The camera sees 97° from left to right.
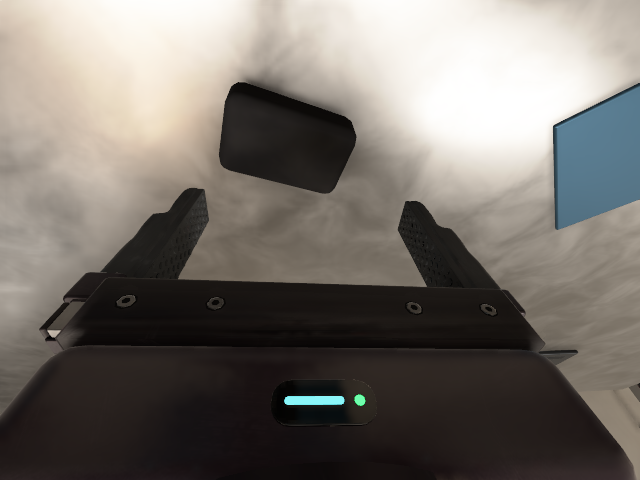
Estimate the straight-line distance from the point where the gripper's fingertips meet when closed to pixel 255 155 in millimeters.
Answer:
48

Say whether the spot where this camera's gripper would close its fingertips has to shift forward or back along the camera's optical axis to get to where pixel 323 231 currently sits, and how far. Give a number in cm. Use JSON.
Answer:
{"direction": "forward", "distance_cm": 10.4}

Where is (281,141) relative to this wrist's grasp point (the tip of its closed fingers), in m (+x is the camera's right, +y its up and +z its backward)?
(-0.015, 0.041, -0.004)

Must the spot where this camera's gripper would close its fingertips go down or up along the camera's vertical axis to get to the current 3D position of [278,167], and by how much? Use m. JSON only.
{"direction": "up", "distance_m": 0.029}

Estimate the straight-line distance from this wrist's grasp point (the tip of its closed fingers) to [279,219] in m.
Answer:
0.09

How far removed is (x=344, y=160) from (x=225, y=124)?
73mm

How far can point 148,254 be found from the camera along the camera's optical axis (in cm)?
10.3

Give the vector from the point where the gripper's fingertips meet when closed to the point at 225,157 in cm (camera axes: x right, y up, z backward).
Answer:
(-5.0, 3.3, -1.0)

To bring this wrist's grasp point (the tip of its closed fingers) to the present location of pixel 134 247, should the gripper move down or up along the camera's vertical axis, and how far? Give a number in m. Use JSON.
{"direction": "down", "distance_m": 0.020}

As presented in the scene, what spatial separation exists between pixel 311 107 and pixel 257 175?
0.176ft

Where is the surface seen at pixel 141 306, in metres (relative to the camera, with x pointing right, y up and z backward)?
(-0.042, -0.016, -0.067)

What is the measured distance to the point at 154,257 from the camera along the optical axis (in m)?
0.10

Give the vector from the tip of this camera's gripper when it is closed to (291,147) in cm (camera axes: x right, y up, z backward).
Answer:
(-1.0, 3.9, -0.8)

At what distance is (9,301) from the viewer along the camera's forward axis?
0.31 metres

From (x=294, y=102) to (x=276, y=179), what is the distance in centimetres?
4.8

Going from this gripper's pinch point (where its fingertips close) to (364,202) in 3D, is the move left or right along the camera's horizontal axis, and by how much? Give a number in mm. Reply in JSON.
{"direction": "right", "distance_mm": 46}

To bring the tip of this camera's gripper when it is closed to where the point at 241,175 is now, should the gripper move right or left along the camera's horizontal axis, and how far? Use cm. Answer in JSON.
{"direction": "left", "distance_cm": 5.3}

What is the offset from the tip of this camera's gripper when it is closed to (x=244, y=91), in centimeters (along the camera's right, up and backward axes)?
(-3.4, 6.4, 0.8)

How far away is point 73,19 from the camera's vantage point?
144mm

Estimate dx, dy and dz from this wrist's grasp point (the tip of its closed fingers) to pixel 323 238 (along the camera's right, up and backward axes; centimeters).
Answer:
(1.1, -1.6, -11.1)
